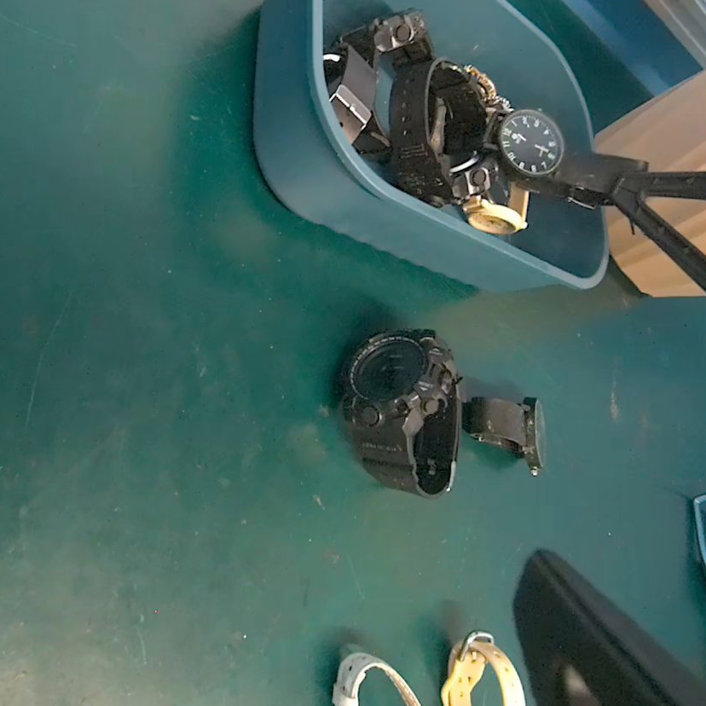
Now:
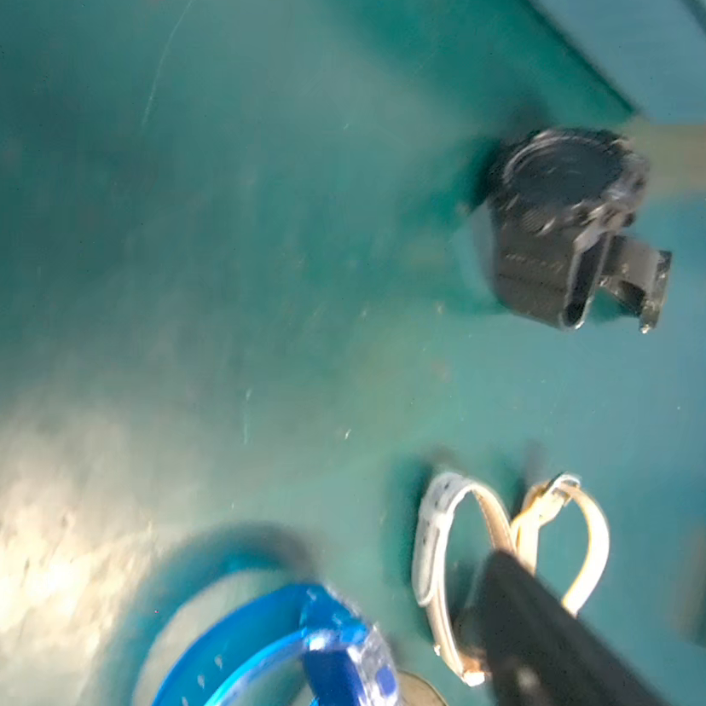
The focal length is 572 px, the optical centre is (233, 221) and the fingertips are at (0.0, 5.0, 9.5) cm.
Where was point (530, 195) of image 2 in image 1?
[367, 393]
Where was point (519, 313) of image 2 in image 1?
[393, 488]
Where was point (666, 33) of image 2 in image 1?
[448, 246]
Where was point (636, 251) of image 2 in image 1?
[497, 408]
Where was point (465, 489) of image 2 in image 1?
[364, 669]
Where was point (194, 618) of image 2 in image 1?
out of view
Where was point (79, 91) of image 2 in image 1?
out of view
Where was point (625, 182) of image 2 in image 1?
[431, 373]
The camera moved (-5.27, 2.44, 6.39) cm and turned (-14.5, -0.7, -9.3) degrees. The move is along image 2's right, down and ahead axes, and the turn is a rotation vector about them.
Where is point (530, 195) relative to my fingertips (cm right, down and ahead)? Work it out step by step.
Same point in image 1: (367, 393)
Lens distortion: small
With the camera's turn undone = (367, 393) rotated by (14.5, 0.7, 9.3) degrees = (351, 263)
Shift in x = 351 − 530 = -179 px
Pixels from centre = 351 − 233 = 118 px
Depth = (focal length × move right − pixels from centre × move ahead) ÷ shift = (572 × (-5.27) − 118 × 6.39) ÷ (-179) = (-3014.44 − 754.02) ÷ (-179) = -3768.46 ÷ (-179) = 21.1 cm
Right of the camera = (x − centre x) × depth ÷ focal length = (530 − 233) × 21.1 ÷ 572 = 11.0 cm
Down from the camera = (y − centre y) × depth ÷ focal length = (195 − 221) × 21.1 ÷ 572 = -1.0 cm
Offset = (right, down, depth) − fingertips = (11.0, -1.0, 21.1) − (0.0, 5.0, 9.5) = (11.0, -6.0, 11.6) cm
Between the fingers? no
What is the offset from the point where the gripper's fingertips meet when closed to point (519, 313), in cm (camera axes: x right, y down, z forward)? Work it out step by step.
Same point in image 1: (393, 488)
Lens distortion: small
With the camera's turn undone = (393, 488) rotated by (14.5, 0.7, 9.3) degrees = (356, 349)
Shift in x = 356 − 519 = -163 px
Pixels from centre = 356 − 233 = 123 px
Depth = (focal length × move right − pixels from centre × move ahead) ÷ shift = (572 × (-5.27) − 123 × 6.39) ÷ (-163) = (-3014.44 − 785.97) ÷ (-163) = -3800.41 ÷ (-163) = 23.3 cm
Right of the camera ≈ 11.7 cm
Down from the camera ≈ 3.5 cm
Offset = (right, down, depth) − fingertips = (11.7, 3.5, 23.3) − (0.0, 5.0, 9.5) = (11.7, -1.5, 13.8) cm
Between the fingers? no
